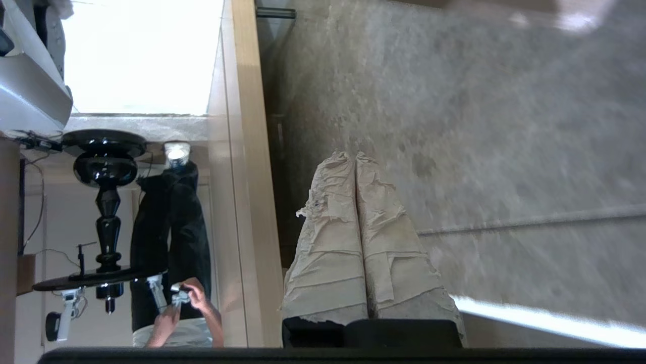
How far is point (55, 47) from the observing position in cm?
54.7

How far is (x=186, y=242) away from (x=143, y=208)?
193 millimetres

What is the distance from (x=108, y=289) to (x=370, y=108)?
900 mm

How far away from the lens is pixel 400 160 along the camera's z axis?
0.32 m

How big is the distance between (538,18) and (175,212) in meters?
1.15

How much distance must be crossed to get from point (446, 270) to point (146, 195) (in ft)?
3.68

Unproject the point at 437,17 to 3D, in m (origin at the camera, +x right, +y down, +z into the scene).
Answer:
(0.094, -0.139, 0.270)

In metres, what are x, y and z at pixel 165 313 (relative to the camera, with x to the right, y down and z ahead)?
(-0.514, 0.417, 1.031)

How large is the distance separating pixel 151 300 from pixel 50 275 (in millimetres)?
309

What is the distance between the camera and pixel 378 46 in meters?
0.35

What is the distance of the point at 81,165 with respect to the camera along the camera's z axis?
91.9 cm

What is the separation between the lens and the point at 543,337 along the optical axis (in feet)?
0.68

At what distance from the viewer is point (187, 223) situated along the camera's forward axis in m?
1.12

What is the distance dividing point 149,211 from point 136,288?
0.839 feet

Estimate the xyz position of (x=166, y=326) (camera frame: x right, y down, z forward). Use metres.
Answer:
(-0.508, 0.457, 1.026)

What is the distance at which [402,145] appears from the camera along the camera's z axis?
31.8cm

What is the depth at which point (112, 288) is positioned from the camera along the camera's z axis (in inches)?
34.46

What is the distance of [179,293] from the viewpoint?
3.425 ft
